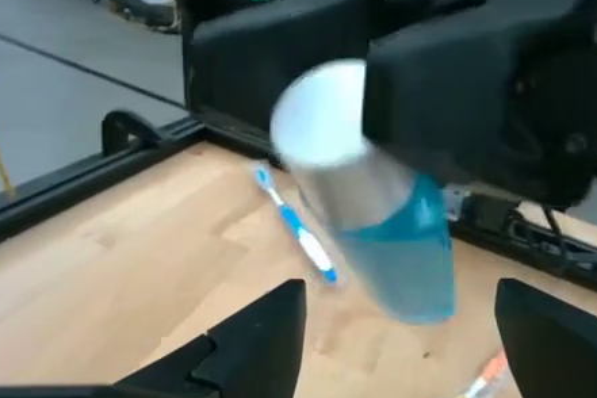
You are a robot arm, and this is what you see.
Input: In the image from the wrist camera, what shift lines the gripper up on the teal tube at pixel x=389, y=226 (centimetres)? Digits only. Count left and down as positive.
Output: [+0.4, -2.5]
